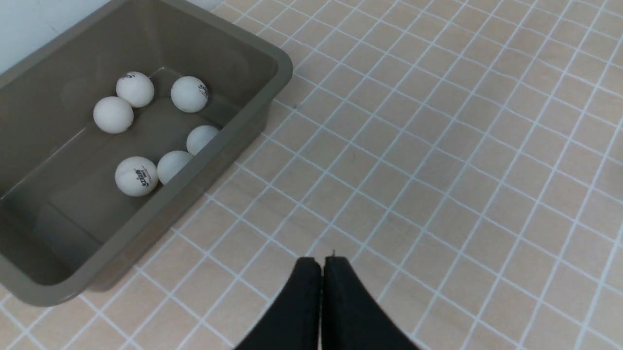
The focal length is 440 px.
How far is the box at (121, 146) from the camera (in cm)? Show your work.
Real span ≈ 21.8 cm
Opposite edges: (29, 55), (186, 211)
Span in the image = sqrt((186 - 29)^2 + (211 - 55)^2) = 221 px
Depth = focal length * real span / span in the image = 440 * 21.8 / 221 = 43.4 cm
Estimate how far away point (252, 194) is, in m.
0.459
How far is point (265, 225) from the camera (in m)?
0.438
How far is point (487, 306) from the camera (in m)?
0.396
